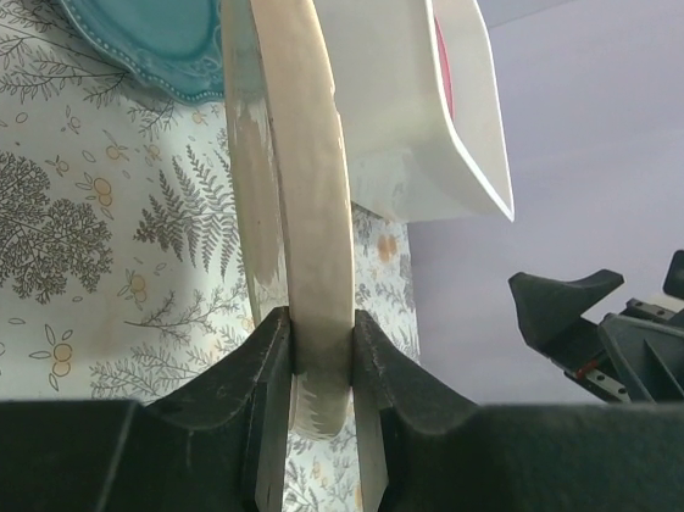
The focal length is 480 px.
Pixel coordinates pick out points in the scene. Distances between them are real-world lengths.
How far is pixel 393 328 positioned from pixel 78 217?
46.1cm

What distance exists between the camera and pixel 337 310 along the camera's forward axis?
0.123 metres

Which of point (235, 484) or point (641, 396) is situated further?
point (641, 396)

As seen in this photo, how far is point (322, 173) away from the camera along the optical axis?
0.115m

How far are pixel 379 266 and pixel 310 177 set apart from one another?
52.6cm

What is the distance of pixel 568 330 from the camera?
0.411 metres

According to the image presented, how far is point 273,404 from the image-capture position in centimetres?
10.0

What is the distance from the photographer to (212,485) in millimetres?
53

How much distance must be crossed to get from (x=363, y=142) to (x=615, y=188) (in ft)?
1.552

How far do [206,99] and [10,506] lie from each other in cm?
33.4

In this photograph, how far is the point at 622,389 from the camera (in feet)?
1.165

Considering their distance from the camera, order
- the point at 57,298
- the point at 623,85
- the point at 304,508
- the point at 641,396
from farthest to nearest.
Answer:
the point at 623,85 > the point at 304,508 > the point at 641,396 > the point at 57,298

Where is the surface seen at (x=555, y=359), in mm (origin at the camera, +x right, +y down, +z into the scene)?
(176, 85, 397)

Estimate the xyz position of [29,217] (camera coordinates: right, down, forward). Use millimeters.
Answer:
(-155, -19, 230)

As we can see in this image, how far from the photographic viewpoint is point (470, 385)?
2.419 ft

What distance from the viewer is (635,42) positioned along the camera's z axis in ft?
2.255

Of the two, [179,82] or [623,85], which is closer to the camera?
[179,82]

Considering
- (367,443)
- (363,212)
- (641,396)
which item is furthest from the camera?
(363,212)

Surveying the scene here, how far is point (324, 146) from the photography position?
0.114 m

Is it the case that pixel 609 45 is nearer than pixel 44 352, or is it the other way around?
pixel 44 352

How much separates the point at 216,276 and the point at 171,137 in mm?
102

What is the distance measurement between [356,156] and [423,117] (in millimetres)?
74

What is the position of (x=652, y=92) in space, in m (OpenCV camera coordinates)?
(0.429, -0.226, 0.670)
